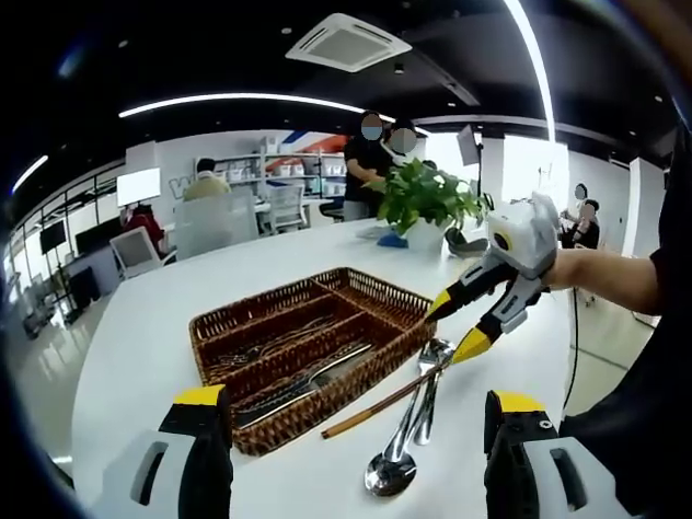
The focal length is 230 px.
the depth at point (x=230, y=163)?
About 382 cm.

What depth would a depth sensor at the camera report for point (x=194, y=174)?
About 348 cm.

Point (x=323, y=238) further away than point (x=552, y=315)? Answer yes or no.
Yes.

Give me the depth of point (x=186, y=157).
About 331 cm.

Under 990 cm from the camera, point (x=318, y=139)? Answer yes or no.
Yes.

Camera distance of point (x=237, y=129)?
About 358 cm.

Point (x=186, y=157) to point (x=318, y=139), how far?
About 283 cm.

